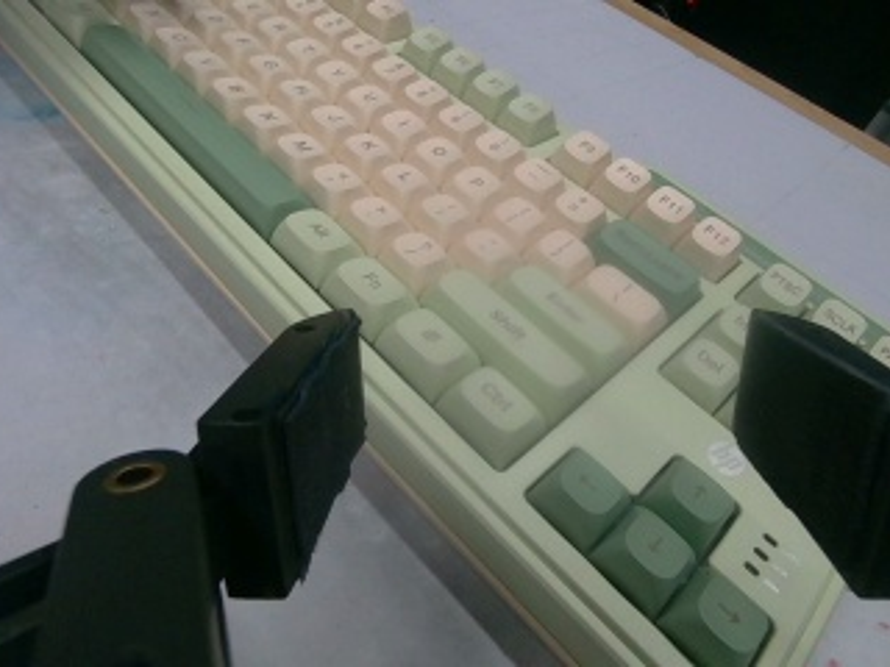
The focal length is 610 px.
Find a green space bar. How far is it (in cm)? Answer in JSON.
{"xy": [262, 195], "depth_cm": 17.3}
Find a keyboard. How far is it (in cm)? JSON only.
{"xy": [371, 182], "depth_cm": 19.3}
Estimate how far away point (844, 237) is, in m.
0.303
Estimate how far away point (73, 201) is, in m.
0.191
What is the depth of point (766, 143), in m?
0.356
